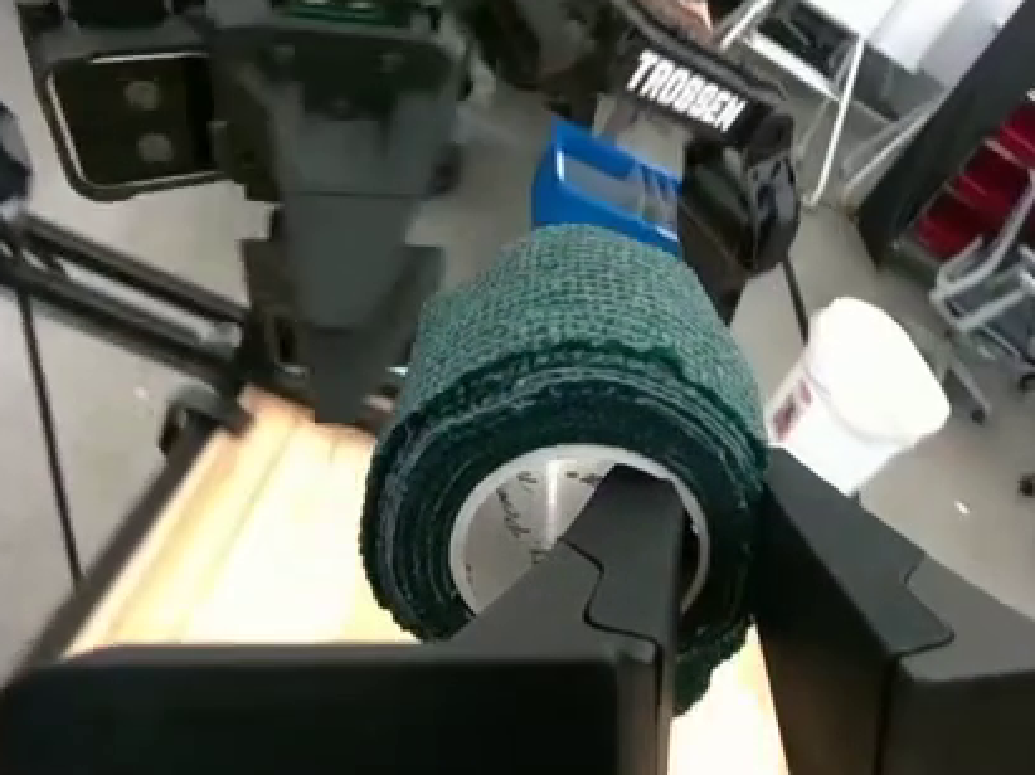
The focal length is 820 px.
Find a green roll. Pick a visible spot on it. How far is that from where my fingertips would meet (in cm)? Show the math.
Where the fingertips would meet: at (721, 474), depth: about 10.9 cm
Green roll: at (577, 361), depth: about 8.9 cm
Forward = object depth - fingertip depth = 8.9 - 10.9 = -2.0 cm
Right of the fingertips: about -1.8 cm
Down from the fingertips: about -1.6 cm
Distance = sqrt(forward^2 + right^2 + down^2) = sqrt((-2.0)^2 + (-1.8)^2 + (-1.6)^2) = 3.1 cm
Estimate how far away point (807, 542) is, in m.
0.076
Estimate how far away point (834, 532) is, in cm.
7.7
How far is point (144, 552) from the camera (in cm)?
55.0
